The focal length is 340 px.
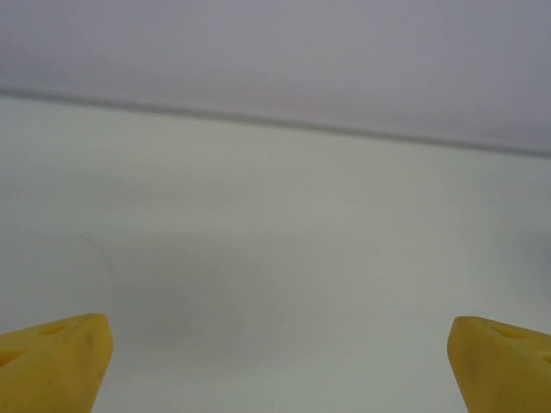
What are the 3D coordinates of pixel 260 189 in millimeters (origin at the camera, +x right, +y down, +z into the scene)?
(-14, -19, 384)

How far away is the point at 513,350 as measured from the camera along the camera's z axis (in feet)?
0.227

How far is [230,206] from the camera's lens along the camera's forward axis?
14.15 inches

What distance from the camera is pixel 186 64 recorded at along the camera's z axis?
40.5cm

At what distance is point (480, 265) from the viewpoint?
376mm

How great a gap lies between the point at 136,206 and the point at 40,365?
0.281m

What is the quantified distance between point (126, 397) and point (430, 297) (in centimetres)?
28.0

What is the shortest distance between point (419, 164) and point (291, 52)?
23.9cm

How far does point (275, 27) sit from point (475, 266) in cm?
35.5

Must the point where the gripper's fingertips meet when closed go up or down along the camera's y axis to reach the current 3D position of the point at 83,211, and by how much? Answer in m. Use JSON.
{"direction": "up", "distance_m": 0.030}

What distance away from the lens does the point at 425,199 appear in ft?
1.427

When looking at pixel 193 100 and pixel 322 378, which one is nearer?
pixel 322 378

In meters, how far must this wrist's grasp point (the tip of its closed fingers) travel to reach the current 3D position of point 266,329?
0.196

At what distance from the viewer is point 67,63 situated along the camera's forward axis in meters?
0.376

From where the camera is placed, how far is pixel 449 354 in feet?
0.304

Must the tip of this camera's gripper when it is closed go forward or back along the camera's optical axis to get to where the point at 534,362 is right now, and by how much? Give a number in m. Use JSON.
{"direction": "back", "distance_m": 0.028}

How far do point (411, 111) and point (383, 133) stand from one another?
0.053 meters

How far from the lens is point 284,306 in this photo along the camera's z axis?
29.5 centimetres

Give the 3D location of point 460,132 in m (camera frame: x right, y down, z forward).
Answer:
(0.313, -0.123, 0.559)

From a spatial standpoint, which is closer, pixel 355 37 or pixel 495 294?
pixel 495 294

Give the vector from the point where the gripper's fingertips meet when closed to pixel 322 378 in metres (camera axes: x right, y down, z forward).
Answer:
(0.037, 0.099, 0.167)

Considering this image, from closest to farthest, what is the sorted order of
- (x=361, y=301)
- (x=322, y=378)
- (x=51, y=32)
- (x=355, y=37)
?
(x=322, y=378) → (x=361, y=301) → (x=51, y=32) → (x=355, y=37)

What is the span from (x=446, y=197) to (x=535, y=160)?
9.88 inches

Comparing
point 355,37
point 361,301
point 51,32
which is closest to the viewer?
point 361,301

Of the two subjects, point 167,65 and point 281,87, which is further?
point 281,87

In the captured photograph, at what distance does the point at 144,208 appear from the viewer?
1.094 feet

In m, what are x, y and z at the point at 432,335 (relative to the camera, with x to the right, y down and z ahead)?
(0.145, 0.117, 0.304)
